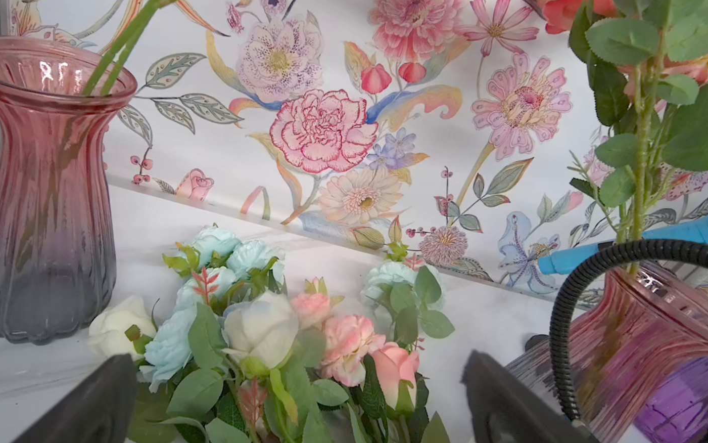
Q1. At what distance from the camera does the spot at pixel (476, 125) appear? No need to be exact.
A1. approx. 55 centimetres

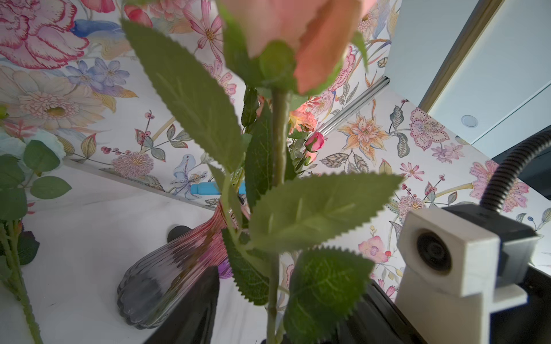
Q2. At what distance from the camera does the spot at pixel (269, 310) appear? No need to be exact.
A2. approx. 9 centimetres

